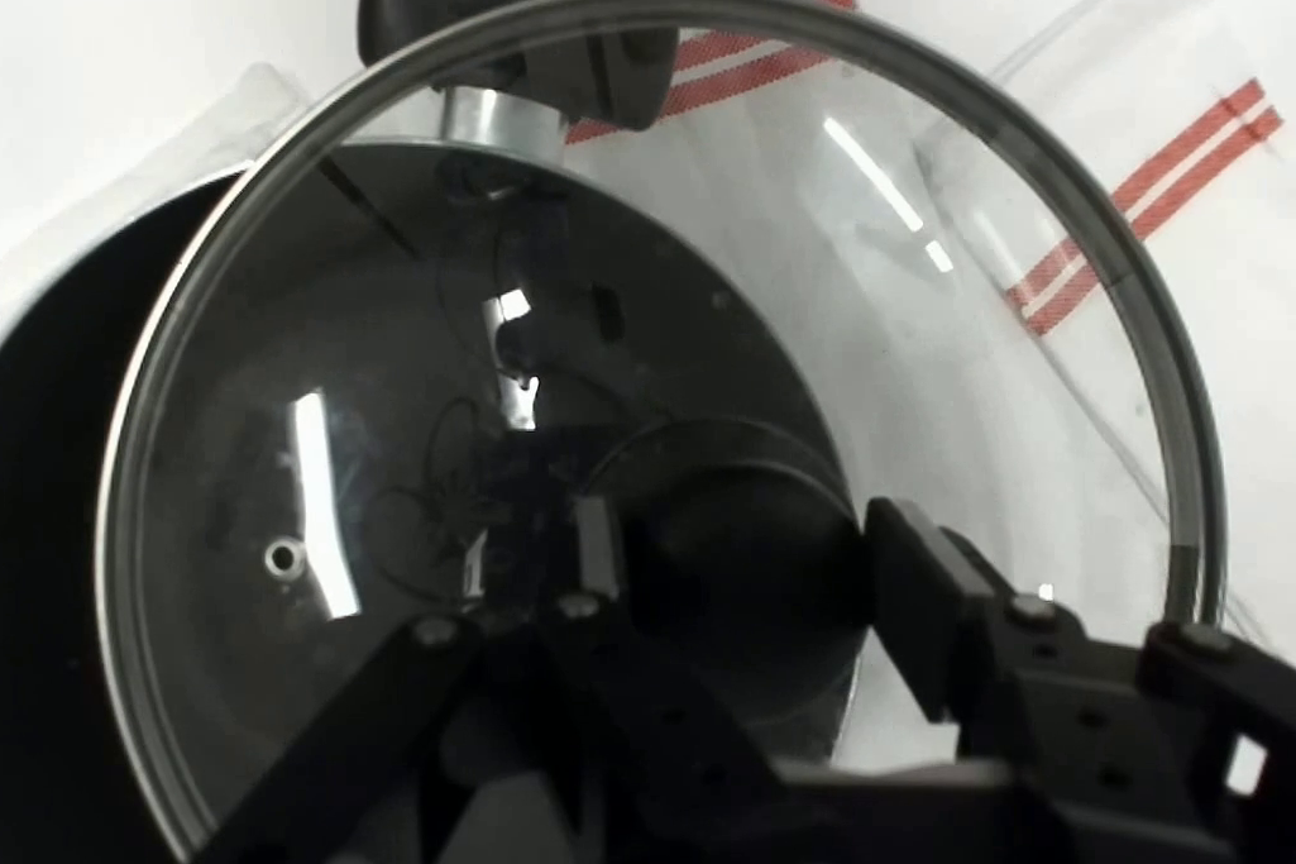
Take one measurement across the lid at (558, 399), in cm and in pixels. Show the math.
Actual size ≈ 24.1 cm
Endpoints: (107, 462), (1175, 315)
Size in the image = sqrt((1175 - 107)^2 + (462 - 315)^2) = 1078 px
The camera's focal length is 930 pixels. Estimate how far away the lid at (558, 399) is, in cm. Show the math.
Distance = focal length * actual size / size in the image = 930 * 24.1 / 1078 = 20.8 cm
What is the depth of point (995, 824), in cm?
9.1
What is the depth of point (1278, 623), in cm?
40.7
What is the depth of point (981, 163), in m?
0.369
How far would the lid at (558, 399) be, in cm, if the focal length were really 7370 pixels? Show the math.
Distance = focal length * actual size / size in the image = 7370 * 24.1 / 1078 = 164.8 cm
